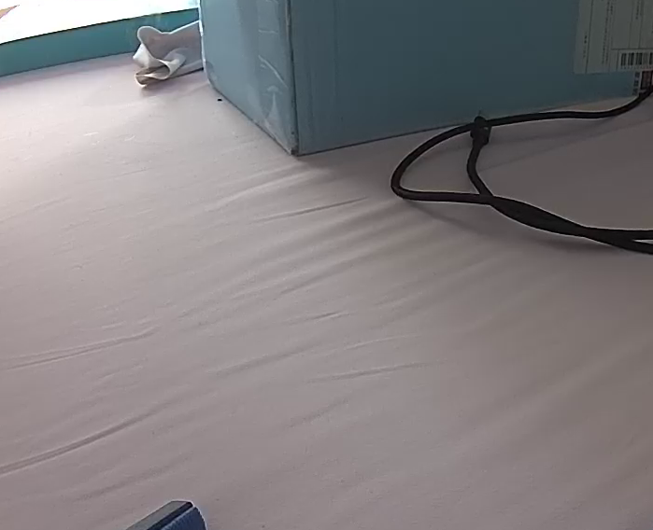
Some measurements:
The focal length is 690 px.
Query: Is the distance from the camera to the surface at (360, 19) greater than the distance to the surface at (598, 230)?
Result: Yes
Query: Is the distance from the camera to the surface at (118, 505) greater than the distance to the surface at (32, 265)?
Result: No
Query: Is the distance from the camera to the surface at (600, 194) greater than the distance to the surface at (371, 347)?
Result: Yes
